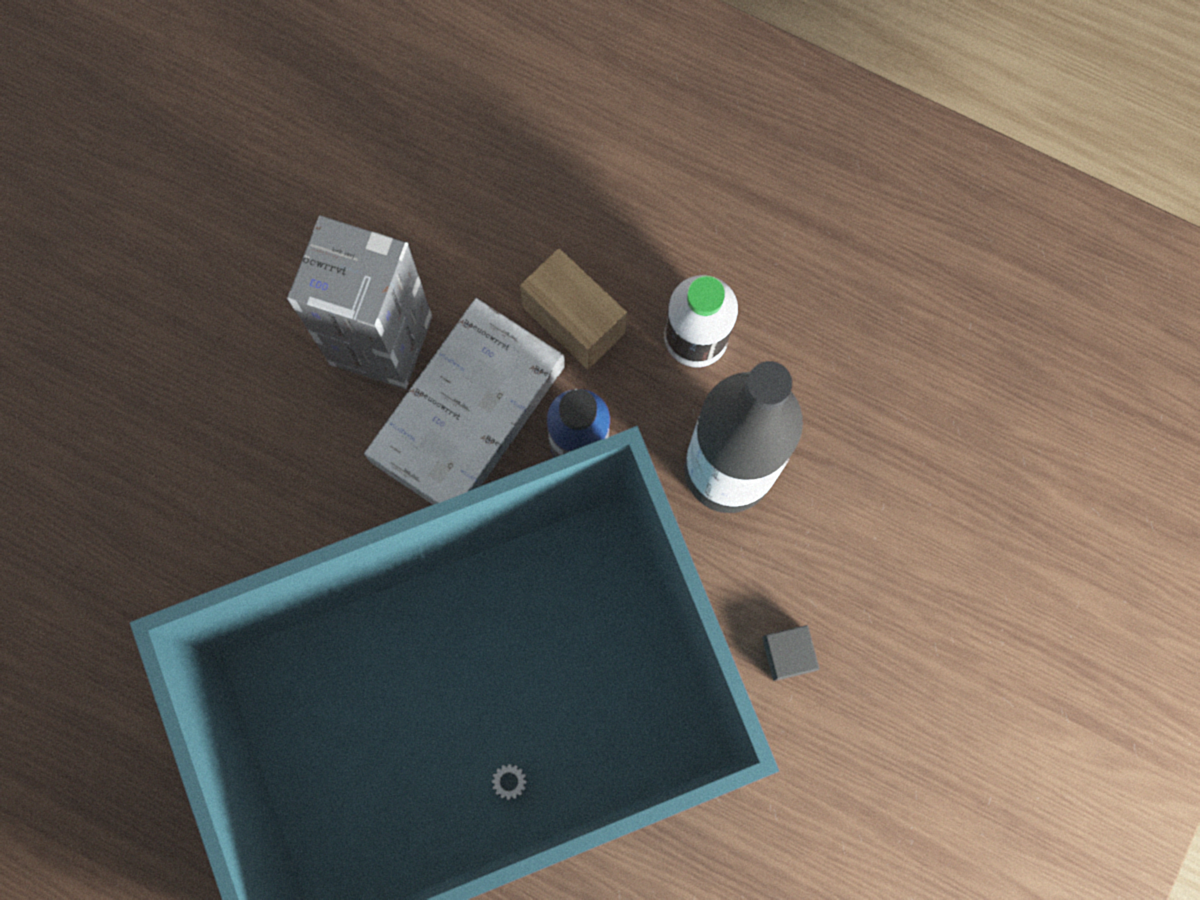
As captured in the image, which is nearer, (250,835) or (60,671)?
(250,835)

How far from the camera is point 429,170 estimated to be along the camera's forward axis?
1.357 meters

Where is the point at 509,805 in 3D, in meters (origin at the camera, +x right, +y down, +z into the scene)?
(-0.074, 0.291, 1.242)

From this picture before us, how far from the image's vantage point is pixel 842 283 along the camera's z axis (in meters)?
1.339

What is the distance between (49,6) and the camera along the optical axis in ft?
4.549

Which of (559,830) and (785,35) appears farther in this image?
(785,35)

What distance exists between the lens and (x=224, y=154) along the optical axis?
1359 mm

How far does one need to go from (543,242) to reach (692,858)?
54.3 cm

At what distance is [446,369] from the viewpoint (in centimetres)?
127.9

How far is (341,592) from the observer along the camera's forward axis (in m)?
1.207

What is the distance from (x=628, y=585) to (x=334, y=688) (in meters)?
0.259

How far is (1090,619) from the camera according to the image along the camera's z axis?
4.201 ft

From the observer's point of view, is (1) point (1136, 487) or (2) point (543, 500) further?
(1) point (1136, 487)

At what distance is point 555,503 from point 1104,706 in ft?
1.613

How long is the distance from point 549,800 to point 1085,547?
1.644 feet

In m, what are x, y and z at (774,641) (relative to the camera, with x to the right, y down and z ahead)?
(0.143, 0.157, 1.248)

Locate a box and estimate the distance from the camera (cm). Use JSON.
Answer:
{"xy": [362, 301], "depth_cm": 113.0}

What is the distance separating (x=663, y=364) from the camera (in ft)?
4.339
